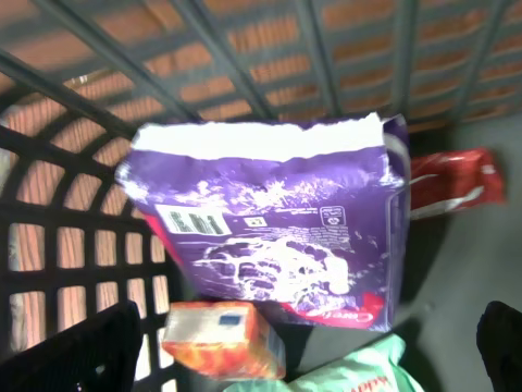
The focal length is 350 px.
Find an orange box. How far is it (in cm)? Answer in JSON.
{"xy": [219, 338], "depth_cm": 17.8}
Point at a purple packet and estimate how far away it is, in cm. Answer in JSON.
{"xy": [283, 228], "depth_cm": 15.3}
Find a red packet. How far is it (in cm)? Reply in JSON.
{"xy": [452, 182], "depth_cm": 22.8}
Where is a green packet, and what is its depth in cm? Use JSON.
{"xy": [355, 374], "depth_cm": 21.6}
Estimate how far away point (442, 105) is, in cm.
20.9
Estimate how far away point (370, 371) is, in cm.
21.3
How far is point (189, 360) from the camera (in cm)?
18.6
